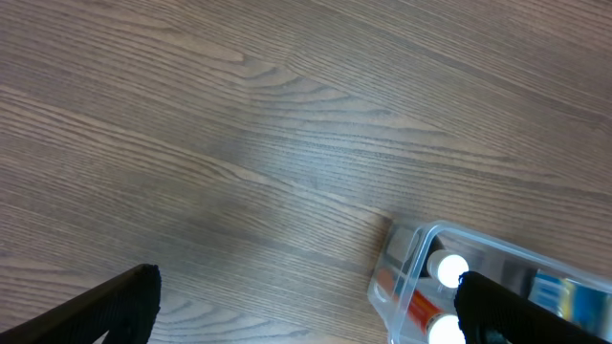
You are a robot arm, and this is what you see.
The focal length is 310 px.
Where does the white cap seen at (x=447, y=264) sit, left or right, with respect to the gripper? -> right
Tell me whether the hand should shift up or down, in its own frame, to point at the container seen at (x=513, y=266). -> down
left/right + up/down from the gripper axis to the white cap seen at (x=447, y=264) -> right 12.3 centimetres, then down 11.9 centimetres
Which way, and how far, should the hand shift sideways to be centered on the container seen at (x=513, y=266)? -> right 27.5 centimetres
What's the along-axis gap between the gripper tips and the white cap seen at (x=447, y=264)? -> 13.8 centimetres
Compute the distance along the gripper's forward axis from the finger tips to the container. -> 24.5 centimetres
